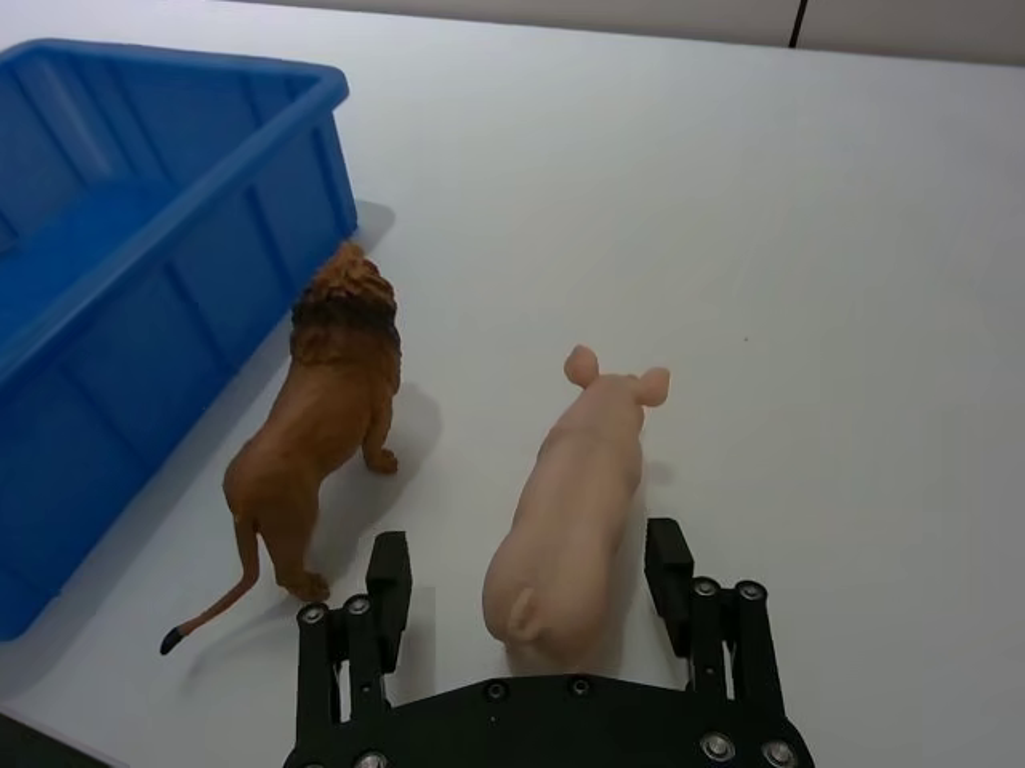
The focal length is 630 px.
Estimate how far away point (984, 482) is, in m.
0.205
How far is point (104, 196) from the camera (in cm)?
33.6
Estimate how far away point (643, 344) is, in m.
0.253
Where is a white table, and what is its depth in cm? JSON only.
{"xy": [835, 240], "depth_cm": 28.9}
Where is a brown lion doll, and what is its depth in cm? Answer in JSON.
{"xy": [329, 416], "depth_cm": 17.4}
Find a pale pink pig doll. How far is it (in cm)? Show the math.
Location: (585, 480)
Edges: (521, 496), (626, 526)
Span in the image = sqrt((626 - 521)^2 + (526 - 496)^2) = 109 px
Real span ≈ 3.1 cm
Distance = focal length * real span / span in the image = 630 * 3.1 / 109 = 17.9 cm
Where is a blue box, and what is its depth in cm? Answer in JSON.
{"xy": [143, 271], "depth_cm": 19.0}
